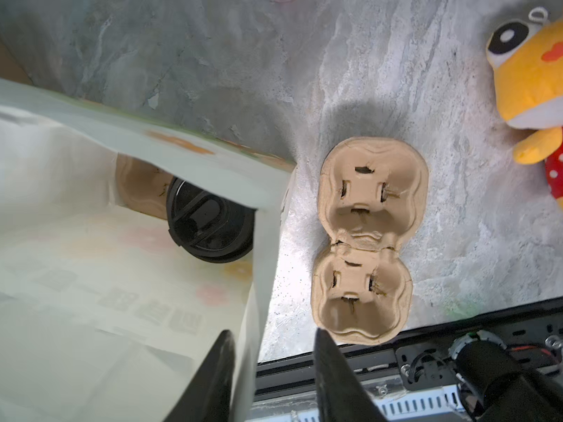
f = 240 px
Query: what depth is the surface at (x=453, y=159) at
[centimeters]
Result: 30.0 centimeters
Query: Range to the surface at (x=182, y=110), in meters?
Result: 0.316 meters
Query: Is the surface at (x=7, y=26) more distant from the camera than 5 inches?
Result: Yep
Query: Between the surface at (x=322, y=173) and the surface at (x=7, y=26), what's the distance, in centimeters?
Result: 47.5 centimeters
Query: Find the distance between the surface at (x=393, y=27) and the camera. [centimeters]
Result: 27.9 centimeters
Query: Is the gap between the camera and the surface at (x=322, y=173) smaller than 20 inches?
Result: Yep
